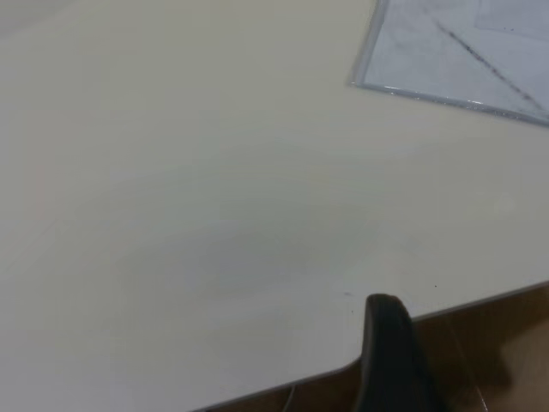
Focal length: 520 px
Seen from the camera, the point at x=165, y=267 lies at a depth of 50 centimetres.
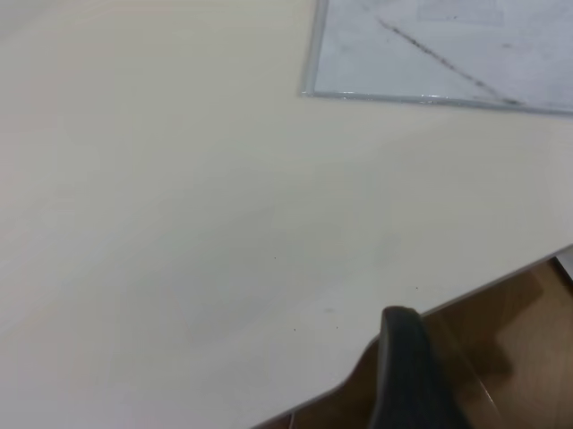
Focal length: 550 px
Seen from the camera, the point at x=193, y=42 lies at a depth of 61 centimetres.
